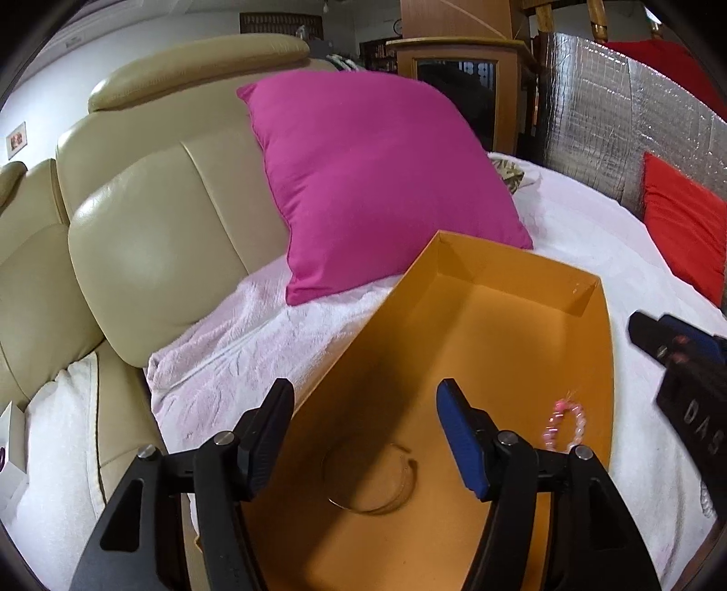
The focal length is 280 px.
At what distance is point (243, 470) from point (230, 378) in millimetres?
228

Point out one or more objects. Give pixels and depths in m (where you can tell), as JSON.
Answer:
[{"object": "orange box", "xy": [523, 318], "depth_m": 0.267}, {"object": "thin metal bangle", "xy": [370, 480]}, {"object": "magenta pillow", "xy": [382, 181], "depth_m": 0.281}, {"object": "beige leather headboard", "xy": [150, 236], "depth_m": 0.274}, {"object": "pink bead bracelet", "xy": [564, 425]}]

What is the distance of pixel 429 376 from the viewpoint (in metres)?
0.230

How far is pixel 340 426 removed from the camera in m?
0.205

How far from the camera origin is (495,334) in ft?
0.837

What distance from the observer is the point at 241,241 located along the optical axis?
33.4cm

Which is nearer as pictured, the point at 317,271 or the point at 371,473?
the point at 371,473

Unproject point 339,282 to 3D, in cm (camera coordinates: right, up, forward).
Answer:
(-2.7, 3.3, 31.2)

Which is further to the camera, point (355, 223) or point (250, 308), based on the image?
point (250, 308)

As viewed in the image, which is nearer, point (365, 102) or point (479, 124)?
point (365, 102)

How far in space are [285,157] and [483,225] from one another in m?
0.270

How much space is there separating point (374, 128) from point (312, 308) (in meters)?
0.231

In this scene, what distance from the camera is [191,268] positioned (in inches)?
11.92

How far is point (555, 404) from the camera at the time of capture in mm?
188

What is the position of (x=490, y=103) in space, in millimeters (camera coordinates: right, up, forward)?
(374, 614, 586)

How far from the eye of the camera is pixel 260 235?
1.136 feet

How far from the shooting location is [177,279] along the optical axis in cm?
29.6

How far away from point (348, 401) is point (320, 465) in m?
0.057
